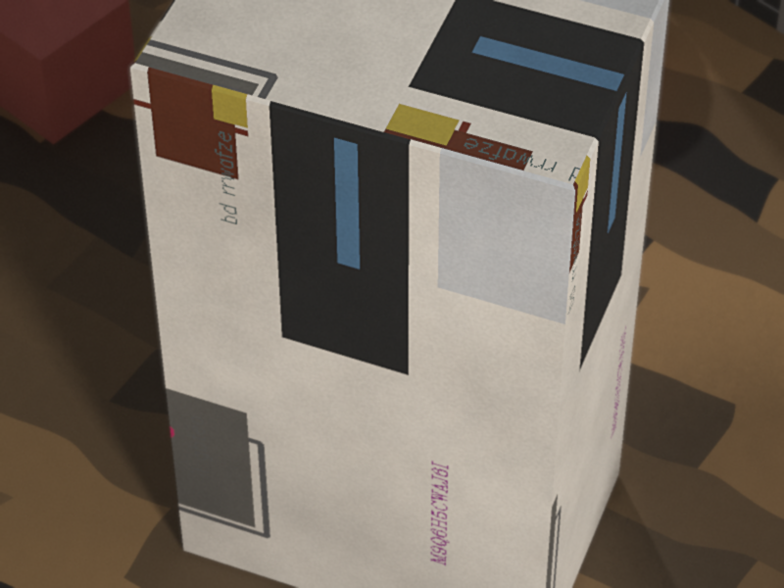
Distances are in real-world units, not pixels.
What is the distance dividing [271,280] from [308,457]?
6.1 cm

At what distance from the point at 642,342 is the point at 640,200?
125mm

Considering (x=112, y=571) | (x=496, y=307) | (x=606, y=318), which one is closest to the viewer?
(x=496, y=307)

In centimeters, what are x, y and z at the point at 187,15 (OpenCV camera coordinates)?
(-4.2, -5.8, 53.7)

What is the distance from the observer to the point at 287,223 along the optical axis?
0.546 meters

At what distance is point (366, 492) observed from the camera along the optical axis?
1.996 ft

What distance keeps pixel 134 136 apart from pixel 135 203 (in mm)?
26

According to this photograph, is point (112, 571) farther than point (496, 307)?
Yes

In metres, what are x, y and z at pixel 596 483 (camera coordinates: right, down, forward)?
(0.051, 0.047, 0.640)

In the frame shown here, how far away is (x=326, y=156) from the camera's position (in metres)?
0.525

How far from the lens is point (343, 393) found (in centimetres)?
58.3

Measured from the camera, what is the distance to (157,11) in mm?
789

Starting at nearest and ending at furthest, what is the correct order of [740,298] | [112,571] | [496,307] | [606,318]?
[496,307]
[606,318]
[112,571]
[740,298]

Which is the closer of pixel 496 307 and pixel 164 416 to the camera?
pixel 496 307

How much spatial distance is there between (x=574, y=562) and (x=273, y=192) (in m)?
0.152

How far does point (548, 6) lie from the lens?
1.766ft

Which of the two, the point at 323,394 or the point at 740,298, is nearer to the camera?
the point at 323,394

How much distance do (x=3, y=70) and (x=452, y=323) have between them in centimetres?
24.4

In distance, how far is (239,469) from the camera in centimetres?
62.1

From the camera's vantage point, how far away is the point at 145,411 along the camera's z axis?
27.09 inches

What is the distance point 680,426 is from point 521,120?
0.618 feet

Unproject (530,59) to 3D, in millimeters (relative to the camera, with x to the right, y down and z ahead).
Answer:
(28, -48, 528)

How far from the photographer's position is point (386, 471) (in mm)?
599
